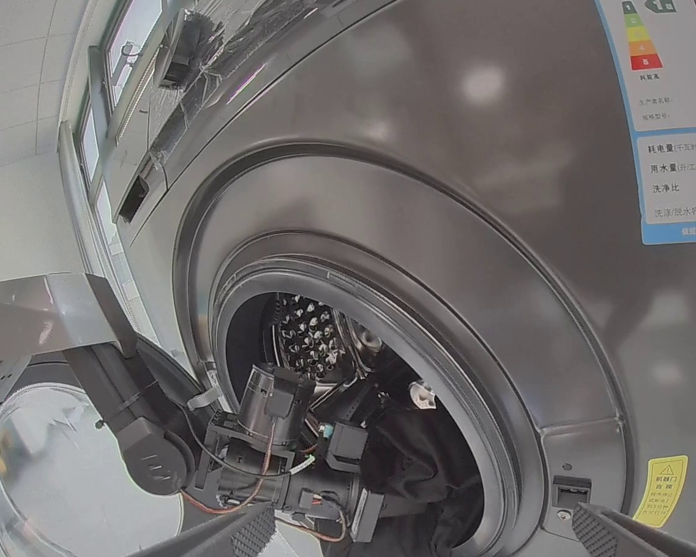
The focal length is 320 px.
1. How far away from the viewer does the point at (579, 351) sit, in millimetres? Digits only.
102
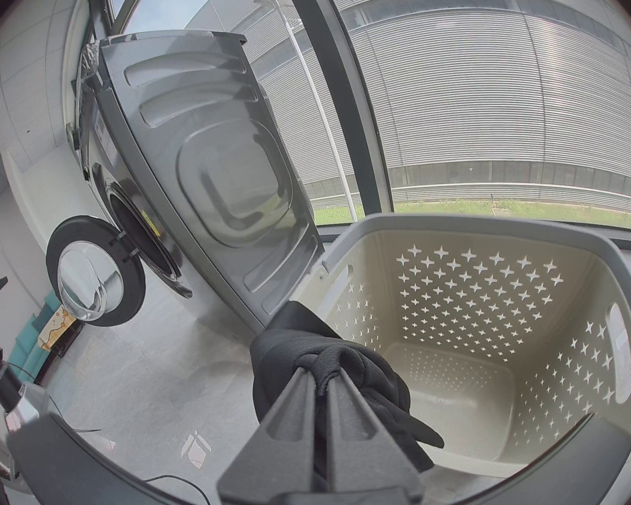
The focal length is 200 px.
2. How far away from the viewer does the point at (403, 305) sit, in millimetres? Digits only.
341
